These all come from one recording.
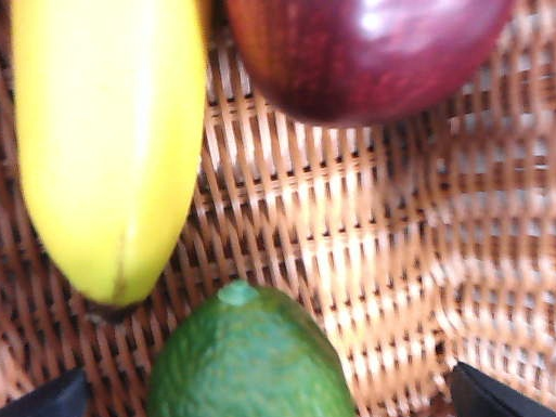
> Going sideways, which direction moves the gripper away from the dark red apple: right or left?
Left.
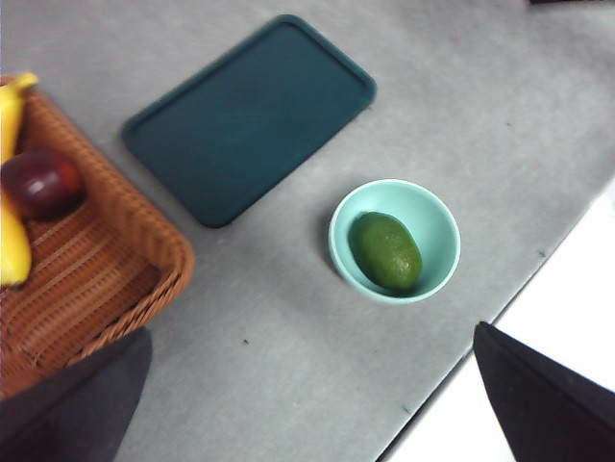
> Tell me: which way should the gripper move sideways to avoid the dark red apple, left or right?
Right.
